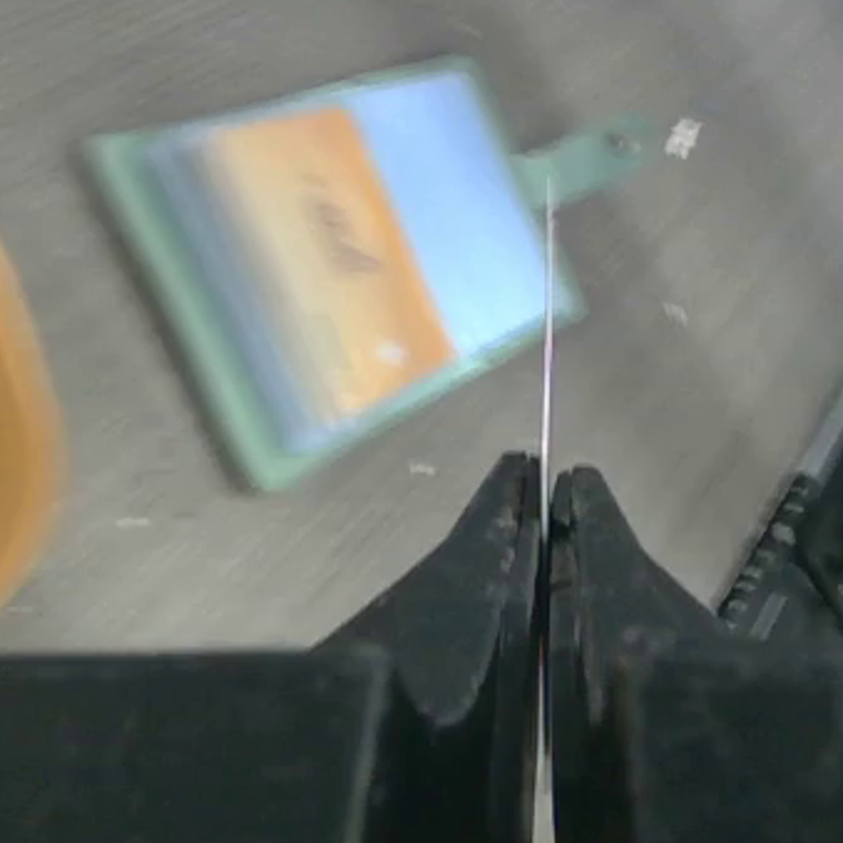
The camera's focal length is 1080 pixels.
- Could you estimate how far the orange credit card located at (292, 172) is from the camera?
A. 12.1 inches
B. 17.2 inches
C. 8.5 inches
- A.
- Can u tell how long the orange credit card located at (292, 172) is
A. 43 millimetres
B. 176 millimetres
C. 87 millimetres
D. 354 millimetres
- C.
